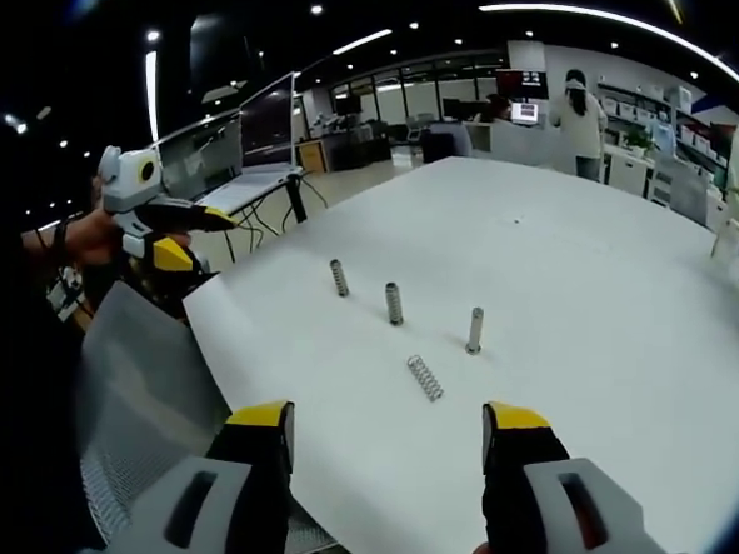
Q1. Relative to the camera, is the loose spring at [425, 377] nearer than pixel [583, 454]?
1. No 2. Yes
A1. 1. No

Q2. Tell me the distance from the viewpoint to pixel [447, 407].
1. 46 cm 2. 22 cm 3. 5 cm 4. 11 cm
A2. 2. 22 cm

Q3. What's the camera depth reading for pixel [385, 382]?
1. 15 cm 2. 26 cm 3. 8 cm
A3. 2. 26 cm

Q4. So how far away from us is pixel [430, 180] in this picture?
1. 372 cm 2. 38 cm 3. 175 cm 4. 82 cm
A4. 4. 82 cm

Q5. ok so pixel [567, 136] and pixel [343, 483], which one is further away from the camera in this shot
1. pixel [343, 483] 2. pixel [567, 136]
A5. 2. pixel [567, 136]

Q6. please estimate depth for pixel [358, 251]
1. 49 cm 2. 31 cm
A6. 1. 49 cm

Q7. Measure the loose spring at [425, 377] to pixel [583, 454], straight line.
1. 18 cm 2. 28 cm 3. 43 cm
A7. 1. 18 cm

